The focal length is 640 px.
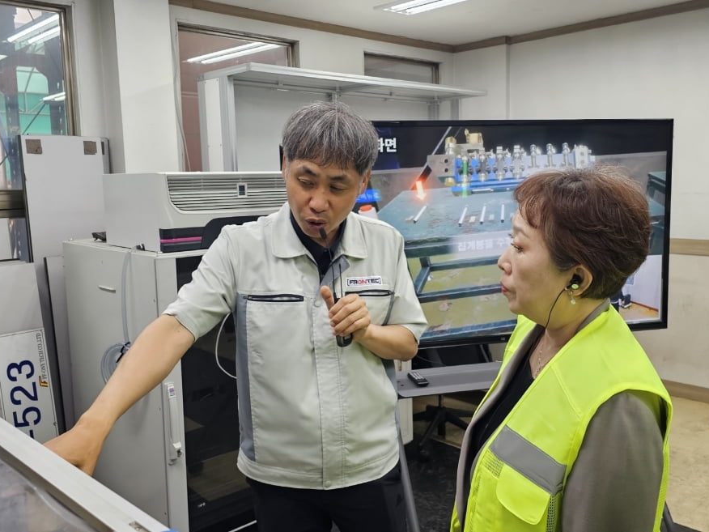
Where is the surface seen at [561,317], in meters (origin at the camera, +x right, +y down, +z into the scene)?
(0.35, 0.09, 1.06)

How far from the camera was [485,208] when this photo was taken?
9.15ft

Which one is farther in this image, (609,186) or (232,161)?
(232,161)

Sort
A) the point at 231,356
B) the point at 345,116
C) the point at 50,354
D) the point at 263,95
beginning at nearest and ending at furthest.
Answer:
1. the point at 345,116
2. the point at 231,356
3. the point at 50,354
4. the point at 263,95

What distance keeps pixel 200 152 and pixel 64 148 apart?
0.93 metres

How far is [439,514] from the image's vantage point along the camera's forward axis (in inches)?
115

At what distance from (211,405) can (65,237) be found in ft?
4.82

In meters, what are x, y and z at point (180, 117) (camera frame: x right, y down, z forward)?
(-1.07, -0.91, 3.98)

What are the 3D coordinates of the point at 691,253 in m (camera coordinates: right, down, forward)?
(2.34, -0.09, 4.32)

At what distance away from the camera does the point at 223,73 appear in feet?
12.4

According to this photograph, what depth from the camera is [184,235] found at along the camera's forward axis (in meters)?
2.31

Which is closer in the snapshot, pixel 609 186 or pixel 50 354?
pixel 609 186

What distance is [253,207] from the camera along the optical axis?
249 cm

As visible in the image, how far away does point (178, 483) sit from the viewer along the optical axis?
7.72 ft

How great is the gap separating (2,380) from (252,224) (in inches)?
87.1

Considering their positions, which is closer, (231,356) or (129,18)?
(231,356)

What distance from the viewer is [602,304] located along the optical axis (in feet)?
3.46

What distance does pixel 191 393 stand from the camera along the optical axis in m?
2.50

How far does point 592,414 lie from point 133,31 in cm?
354

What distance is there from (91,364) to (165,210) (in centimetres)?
92

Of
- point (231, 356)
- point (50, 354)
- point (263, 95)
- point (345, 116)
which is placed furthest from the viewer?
point (263, 95)

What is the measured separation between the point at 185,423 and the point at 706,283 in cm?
358

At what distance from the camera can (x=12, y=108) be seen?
3.55 meters
